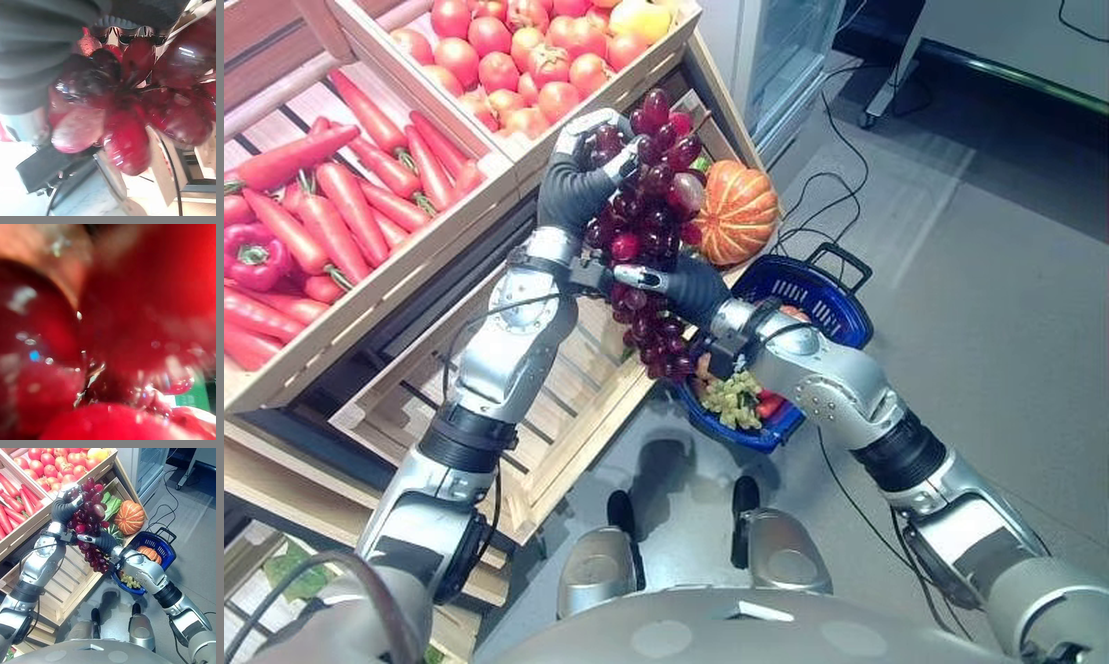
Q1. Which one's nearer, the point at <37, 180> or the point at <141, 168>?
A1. the point at <141, 168>

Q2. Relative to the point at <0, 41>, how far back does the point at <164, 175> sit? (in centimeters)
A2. 40.1 centimetres

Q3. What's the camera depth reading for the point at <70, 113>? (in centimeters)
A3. 9.1 centimetres

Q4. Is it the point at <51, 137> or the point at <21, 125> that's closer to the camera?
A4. the point at <21, 125>

